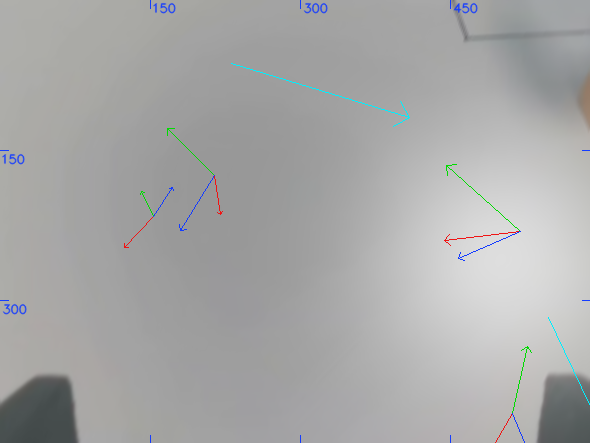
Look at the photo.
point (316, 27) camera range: 43 centimeters.
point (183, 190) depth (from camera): 36 centimeters.
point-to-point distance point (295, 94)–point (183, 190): 10 centimeters.
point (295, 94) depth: 40 centimeters.
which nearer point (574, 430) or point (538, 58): Point (574, 430).
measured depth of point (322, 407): 29 centimeters.
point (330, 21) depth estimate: 43 centimeters.
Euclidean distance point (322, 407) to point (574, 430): 21 centimeters.
